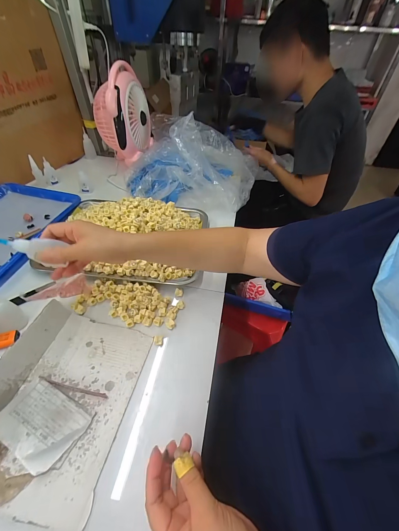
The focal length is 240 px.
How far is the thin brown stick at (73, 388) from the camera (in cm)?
33.5
